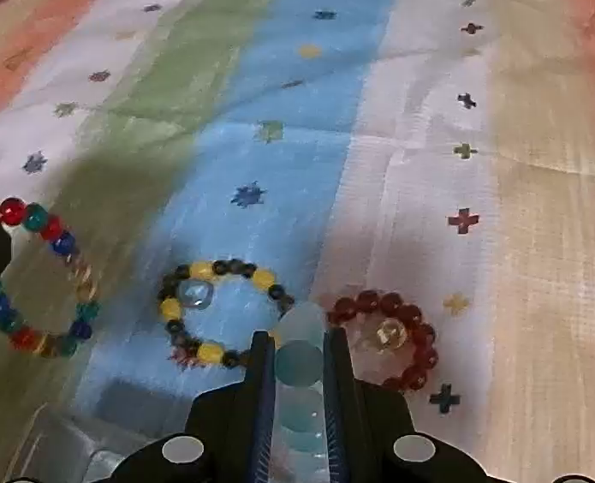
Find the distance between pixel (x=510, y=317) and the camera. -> 28.3 centimeters.
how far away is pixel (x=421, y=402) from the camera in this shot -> 26.1 centimeters.
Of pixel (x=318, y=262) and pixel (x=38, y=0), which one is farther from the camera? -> Pixel (x=38, y=0).
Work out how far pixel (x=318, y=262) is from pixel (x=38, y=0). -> 53.7 centimeters.
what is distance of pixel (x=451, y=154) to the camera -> 35.5 centimeters.
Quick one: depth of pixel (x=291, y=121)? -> 39.0 centimeters.
